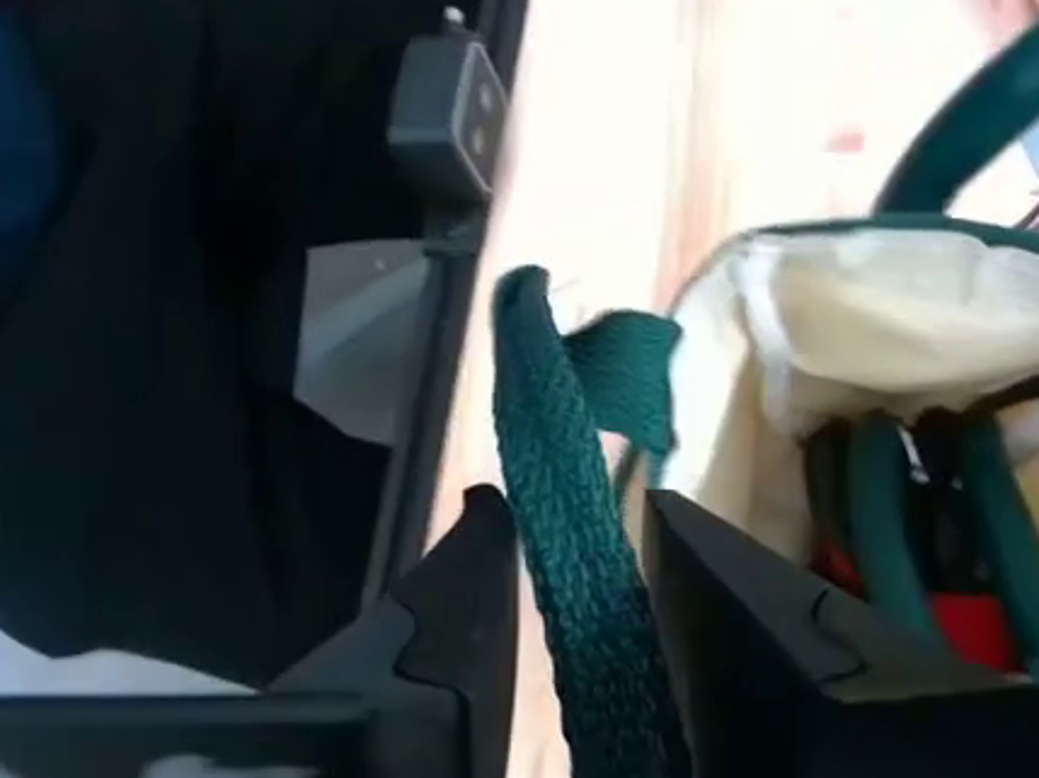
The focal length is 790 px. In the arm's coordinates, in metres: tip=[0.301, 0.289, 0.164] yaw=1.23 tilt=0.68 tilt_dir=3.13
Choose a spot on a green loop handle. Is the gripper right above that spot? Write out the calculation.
Green loop handle: pixel (563, 490)
Where the gripper would land: (595, 531)
Offset right in the picture ≈ -0.001 m
Offset up in the picture ≈ 0.004 m
Picture right, in the arm's axes = (cos(yaw), sin(yaw)) = (cos(1.23), sin(1.23)) = (0.334, 0.942)
Picture up, in the arm's axes = (-sin(yaw), cos(yaw)) = (-0.942, 0.334)
Move = offset right × picture right + offset up × picture up = -0.001 × (0.334, 0.942) + 0.004 × (-0.942, 0.334) = (-0.004, 0.000) m
Target = tip + move = (0.301, 0.289) + (-0.004, 0.000) = (0.297, 0.289) m
Length of the move = √((-0.004)² + 0.000²) = 0.004 m
Lined up (within 0.02 m)? 0.004 < 0.02, so yes
